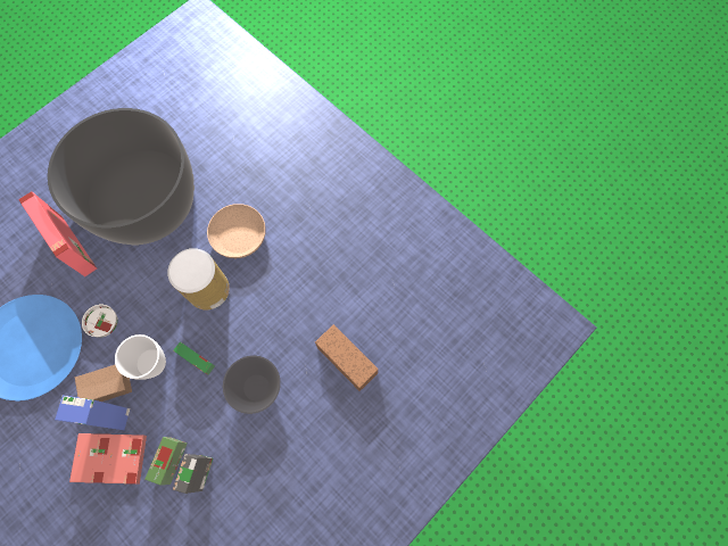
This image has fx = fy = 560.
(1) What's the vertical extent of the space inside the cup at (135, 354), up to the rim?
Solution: 6.1 centimetres.
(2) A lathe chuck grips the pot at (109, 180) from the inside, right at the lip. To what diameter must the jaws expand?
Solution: 21.6 centimetres.
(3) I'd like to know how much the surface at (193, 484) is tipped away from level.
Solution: 89°.
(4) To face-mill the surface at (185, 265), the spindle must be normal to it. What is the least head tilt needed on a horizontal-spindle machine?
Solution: 90°.
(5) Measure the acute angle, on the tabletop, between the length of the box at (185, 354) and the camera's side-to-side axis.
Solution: 33°.
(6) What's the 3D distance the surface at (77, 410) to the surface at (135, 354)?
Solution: 16.0 centimetres.
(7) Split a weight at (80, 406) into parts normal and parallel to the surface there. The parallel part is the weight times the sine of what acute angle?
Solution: 0°.
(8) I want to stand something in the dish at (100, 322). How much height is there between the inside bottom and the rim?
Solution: 1.1 centimetres.
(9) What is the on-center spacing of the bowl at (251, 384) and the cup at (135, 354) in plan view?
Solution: 18.5 centimetres.
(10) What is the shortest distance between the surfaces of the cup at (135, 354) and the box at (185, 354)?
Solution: 1.5 centimetres.
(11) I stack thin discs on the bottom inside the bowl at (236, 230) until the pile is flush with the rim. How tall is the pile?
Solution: 2.3 centimetres.
